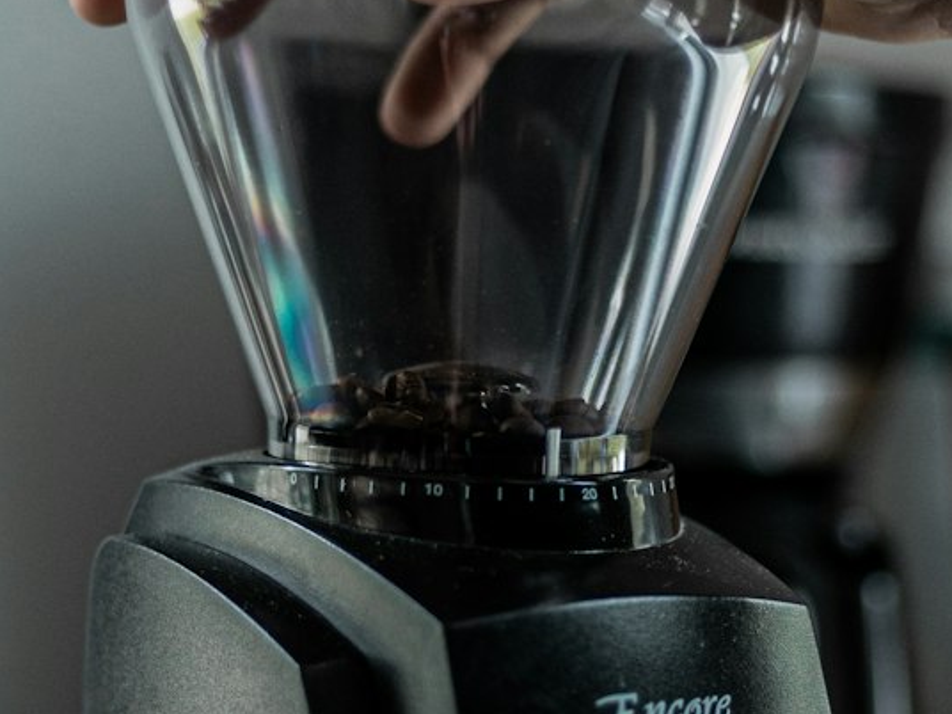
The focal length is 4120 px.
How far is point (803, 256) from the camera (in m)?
1.17
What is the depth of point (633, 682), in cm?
71.0
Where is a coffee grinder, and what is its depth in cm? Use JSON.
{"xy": [517, 672], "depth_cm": 69.9}
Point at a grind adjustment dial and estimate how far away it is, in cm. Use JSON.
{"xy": [469, 501], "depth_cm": 72.9}
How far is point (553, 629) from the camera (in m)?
0.70
